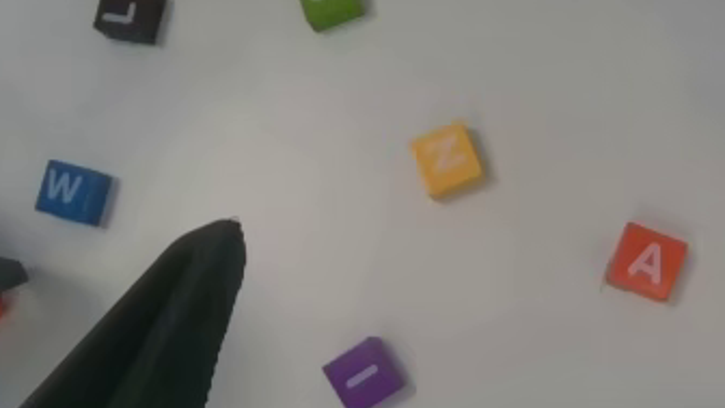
Q1. A caption banner slides in from one edge of the photo. From which edge, bottom or top, must it come to cover the black block at (132, 5) before the yellow block at (443, 150)?
A1. top

Q2. If things can only be pushed leftward in the camera's view, which of the black block at (132, 5) or the yellow block at (443, 150) should be pushed to widen the gap between them?
A2. the black block

Q3. If the camera turned away from the black block at (132, 5) by mistake, from which edge of the view would the black block at (132, 5) leave, left or right?
A3. left

Q4. Cropping away the upper part of the picture bit by bit, which of the yellow block at (443, 150) or the black block at (132, 5) is the last to remain?
A4. the yellow block

